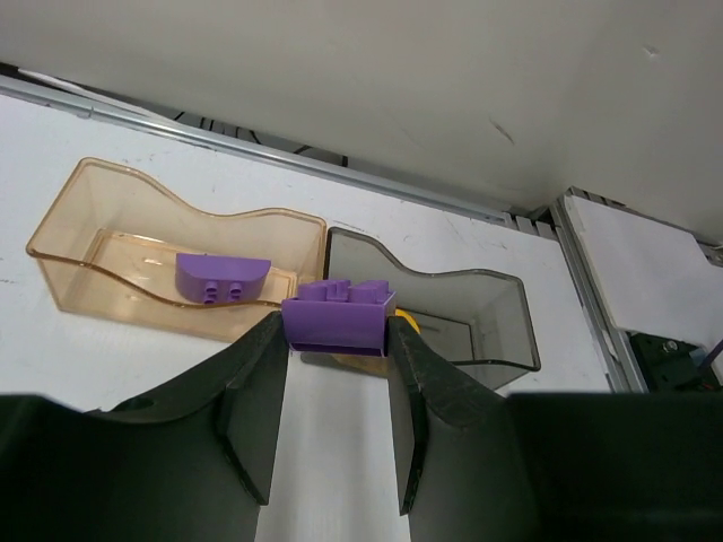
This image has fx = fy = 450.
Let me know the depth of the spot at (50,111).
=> roughly 372mm
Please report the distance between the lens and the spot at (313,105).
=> roughly 484mm
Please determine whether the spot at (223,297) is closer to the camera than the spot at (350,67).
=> yes
